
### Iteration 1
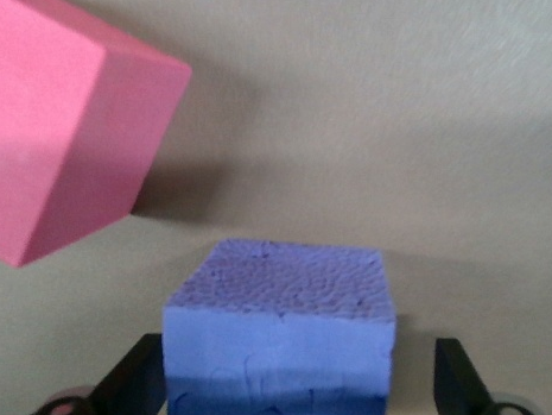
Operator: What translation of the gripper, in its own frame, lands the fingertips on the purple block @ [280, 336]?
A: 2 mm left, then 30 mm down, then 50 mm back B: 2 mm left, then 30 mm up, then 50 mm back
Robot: B
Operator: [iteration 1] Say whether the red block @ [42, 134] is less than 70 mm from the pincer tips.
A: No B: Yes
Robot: A

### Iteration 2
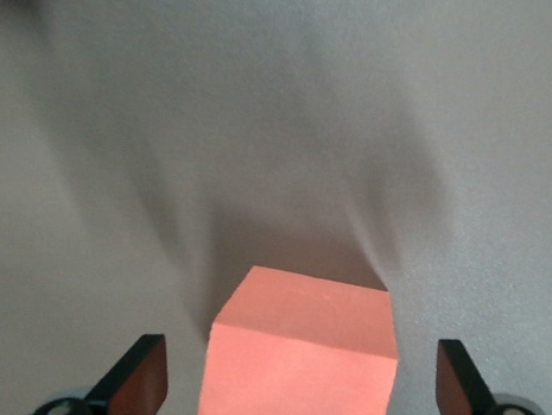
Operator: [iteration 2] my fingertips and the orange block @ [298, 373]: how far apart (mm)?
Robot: 16 mm
